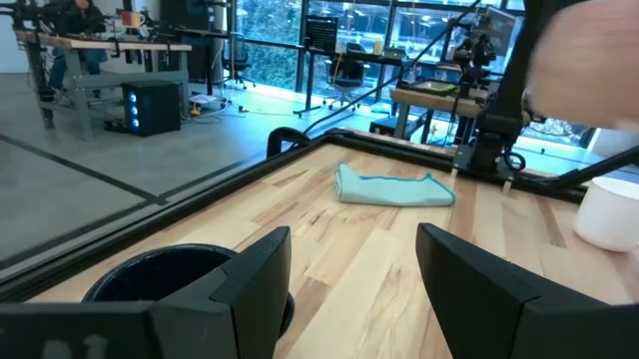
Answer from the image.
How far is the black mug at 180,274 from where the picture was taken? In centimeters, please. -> Looks like 24.1 centimeters.
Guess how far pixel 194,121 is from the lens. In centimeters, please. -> Pixel 194,121 sits about 360.1 centimeters away.
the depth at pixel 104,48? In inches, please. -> 101.3 inches or so.
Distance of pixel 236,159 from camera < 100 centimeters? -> no
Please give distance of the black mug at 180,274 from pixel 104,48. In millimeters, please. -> That's roughly 3079 millimeters.
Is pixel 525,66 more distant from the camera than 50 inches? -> no
